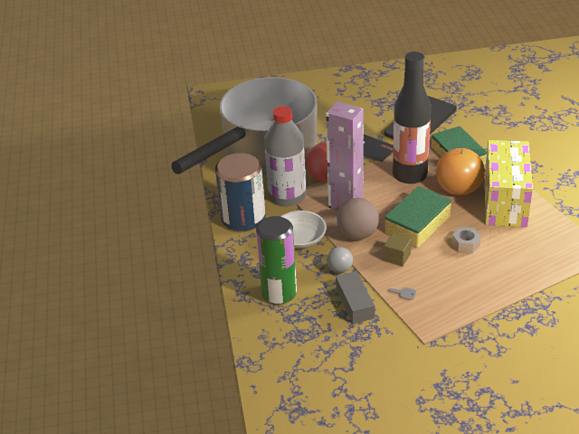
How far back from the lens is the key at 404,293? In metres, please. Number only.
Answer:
1.49
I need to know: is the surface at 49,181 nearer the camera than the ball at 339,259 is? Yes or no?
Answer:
No.
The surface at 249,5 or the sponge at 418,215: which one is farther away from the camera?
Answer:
surface at 249,5
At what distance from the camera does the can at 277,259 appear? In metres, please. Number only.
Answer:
1.43
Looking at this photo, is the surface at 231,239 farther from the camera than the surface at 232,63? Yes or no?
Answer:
No.
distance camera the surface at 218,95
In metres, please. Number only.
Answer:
1.95
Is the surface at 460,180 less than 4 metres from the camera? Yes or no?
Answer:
Yes.
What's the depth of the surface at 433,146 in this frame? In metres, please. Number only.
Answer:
1.77
